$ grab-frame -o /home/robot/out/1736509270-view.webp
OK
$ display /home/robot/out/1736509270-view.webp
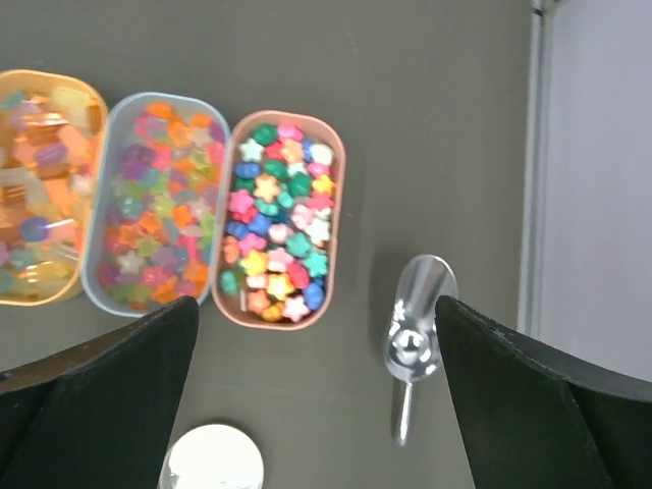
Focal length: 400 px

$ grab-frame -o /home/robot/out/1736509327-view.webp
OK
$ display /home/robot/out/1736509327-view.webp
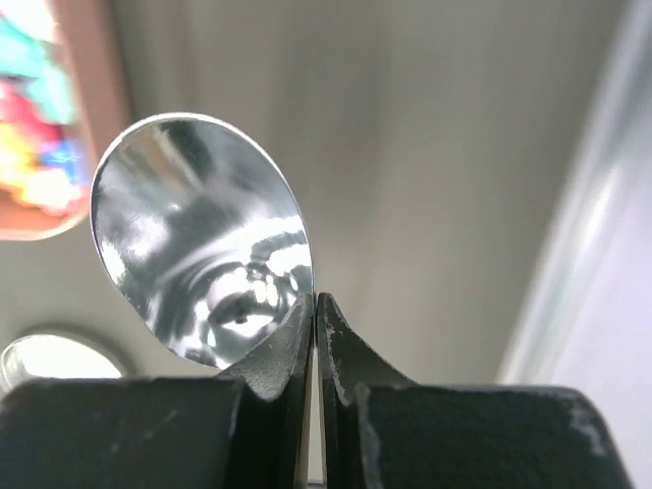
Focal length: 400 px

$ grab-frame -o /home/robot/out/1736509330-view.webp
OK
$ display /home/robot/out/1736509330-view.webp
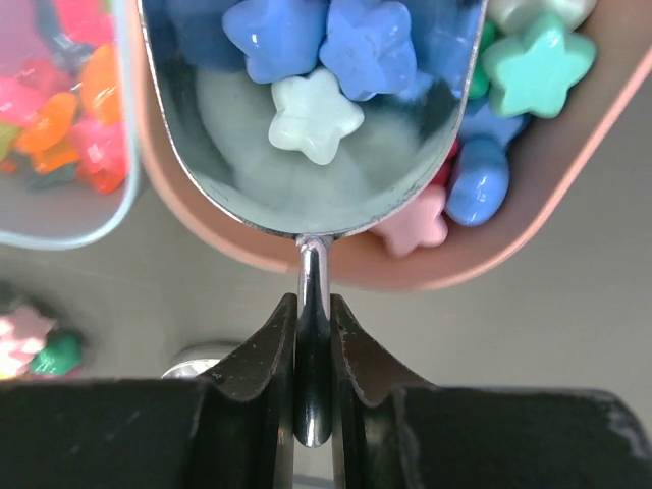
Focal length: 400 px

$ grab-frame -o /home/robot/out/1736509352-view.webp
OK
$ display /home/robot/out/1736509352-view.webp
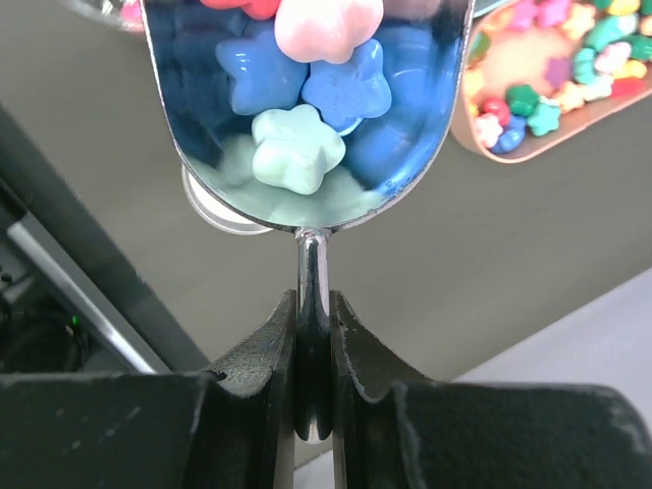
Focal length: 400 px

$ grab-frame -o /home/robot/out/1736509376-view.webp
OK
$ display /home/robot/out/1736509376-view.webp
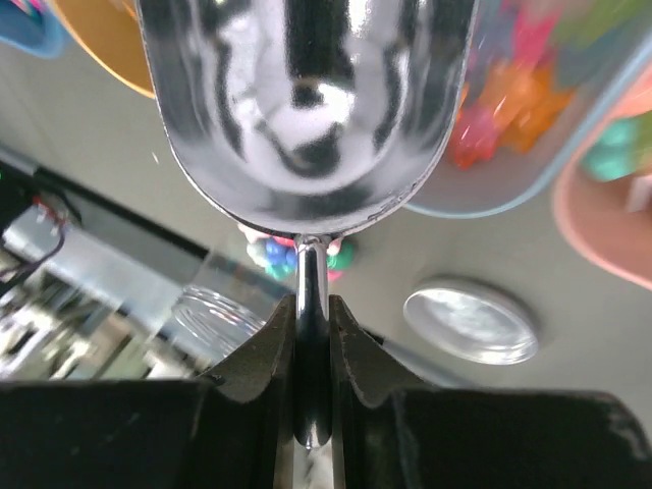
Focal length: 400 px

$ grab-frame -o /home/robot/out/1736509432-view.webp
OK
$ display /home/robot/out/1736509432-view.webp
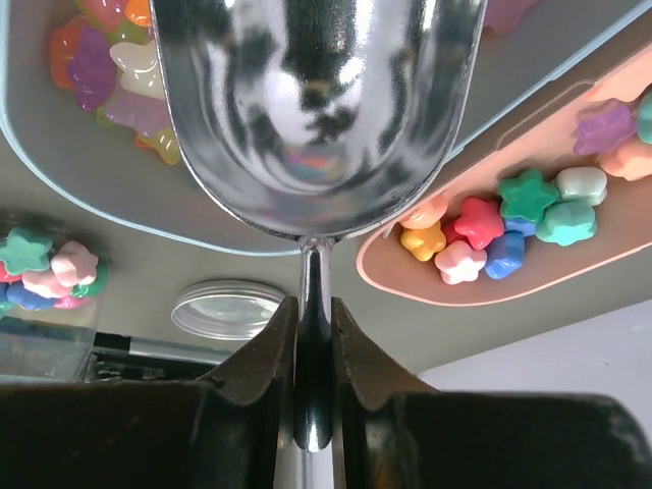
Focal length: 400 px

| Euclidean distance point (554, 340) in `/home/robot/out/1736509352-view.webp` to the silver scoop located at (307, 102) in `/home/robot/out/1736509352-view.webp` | 43.5cm |
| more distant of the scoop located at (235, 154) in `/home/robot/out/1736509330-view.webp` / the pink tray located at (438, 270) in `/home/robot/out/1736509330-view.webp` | The pink tray |
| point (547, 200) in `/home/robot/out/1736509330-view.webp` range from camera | 9.5cm |
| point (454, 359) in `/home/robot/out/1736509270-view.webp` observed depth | 13.0cm |
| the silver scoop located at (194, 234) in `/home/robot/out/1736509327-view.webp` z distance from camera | 14.6cm |
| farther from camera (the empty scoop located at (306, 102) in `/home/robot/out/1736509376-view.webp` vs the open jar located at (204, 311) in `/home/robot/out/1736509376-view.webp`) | The open jar |
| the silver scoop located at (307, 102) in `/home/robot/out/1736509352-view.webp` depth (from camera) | 12.6cm |
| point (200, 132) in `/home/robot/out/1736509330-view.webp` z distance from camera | 8.4cm |
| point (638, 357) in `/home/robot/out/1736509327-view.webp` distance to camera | 23.6cm |
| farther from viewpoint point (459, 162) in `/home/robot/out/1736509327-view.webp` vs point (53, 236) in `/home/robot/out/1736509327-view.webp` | Point (53, 236) in `/home/robot/out/1736509327-view.webp` |
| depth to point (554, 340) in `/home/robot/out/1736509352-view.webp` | 44.1cm |
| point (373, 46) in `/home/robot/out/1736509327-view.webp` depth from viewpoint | 16.5cm |
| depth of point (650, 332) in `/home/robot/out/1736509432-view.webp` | 36.5cm |
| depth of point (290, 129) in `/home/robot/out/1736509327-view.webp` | 18.4cm |
